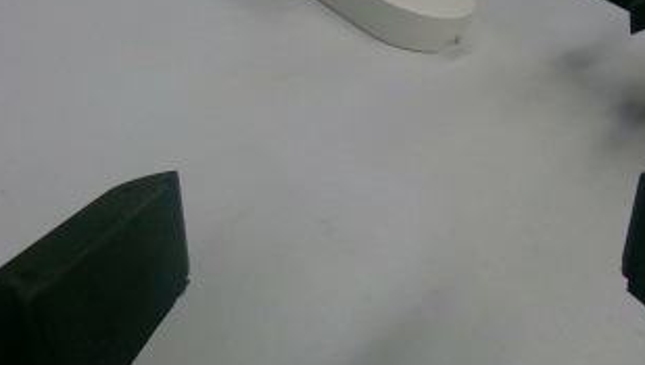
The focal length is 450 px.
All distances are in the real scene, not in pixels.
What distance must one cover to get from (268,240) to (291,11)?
0.654 feet

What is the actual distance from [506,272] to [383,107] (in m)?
0.121

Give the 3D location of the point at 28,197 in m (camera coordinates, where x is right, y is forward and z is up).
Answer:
(-0.116, 0.191, -0.005)

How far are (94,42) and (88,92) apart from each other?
45 millimetres

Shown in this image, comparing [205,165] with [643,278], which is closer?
[643,278]

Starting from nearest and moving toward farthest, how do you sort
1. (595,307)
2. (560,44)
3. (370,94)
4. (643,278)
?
(643,278), (595,307), (370,94), (560,44)

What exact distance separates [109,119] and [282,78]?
97 millimetres

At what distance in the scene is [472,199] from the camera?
236 millimetres

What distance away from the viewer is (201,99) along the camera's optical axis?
0.248 m

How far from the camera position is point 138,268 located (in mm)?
76

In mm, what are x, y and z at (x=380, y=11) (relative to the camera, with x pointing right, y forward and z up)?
(41, 310, 120)

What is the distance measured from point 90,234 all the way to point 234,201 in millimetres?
139

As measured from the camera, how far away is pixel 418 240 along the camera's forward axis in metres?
0.211

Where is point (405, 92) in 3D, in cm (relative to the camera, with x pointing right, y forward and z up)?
(5.5, 28.9, 5.8)

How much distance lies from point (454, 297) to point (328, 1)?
0.796 feet

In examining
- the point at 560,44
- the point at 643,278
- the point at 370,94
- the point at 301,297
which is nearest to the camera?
the point at 643,278

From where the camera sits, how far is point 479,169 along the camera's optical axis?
0.827 ft

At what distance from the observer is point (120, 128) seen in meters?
0.224

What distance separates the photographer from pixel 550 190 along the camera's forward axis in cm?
25.2

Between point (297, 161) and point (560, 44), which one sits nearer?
point (297, 161)

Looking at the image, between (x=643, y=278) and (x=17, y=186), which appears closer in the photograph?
(x=643, y=278)

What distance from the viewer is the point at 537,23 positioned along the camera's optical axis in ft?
1.342

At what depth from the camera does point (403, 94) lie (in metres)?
0.286
